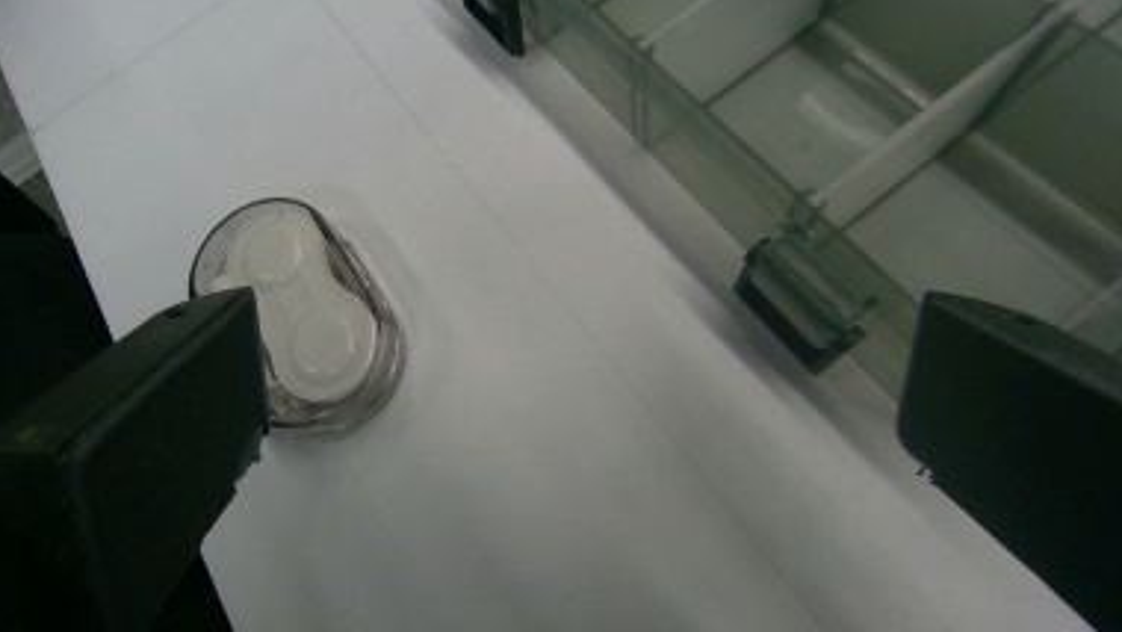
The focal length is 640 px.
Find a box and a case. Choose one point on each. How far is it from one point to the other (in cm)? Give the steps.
Box: at (842, 87), depth ≈ 16.7 cm
Case: at (296, 314), depth ≈ 15.6 cm
Offset in the image plane ≈ 15.1 cm
Depth offset = 16.7 - 15.6 = 1.1 cm
Straight-line distance = √(offset in the image plane² + depth offset²) = √(15.1² + 1.1²) = 15.1 cm
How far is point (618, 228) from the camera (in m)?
0.167
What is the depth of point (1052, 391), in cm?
6.7
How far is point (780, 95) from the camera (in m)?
0.169
